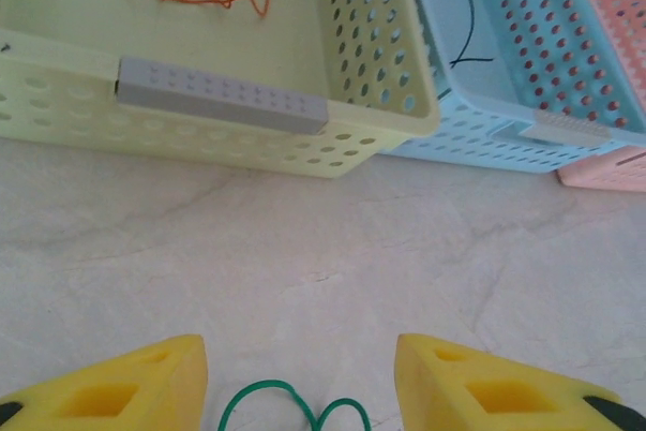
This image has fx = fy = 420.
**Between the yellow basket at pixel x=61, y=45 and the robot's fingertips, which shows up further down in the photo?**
In the photo, the robot's fingertips appear further down.

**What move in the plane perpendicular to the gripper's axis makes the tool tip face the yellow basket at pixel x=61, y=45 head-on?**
Approximately 2.9 inches left and 2.3 inches up.

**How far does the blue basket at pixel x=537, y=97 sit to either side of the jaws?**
Approximately 8.6 inches right.

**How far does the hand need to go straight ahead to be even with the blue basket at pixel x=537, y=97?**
Around 12.3 inches forward.

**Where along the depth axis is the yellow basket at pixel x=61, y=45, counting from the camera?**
Around 5.2 inches.

